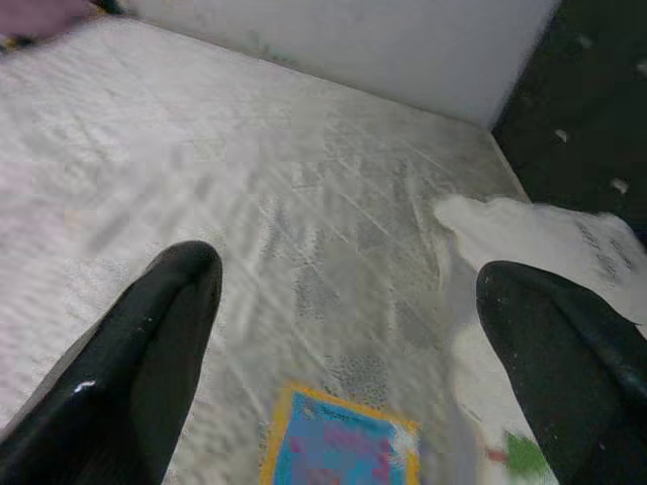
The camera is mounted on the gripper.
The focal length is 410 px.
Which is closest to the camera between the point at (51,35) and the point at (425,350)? the point at (425,350)
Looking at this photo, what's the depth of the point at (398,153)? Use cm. approx. 108.6 cm
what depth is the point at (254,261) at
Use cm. approx. 61.9 cm
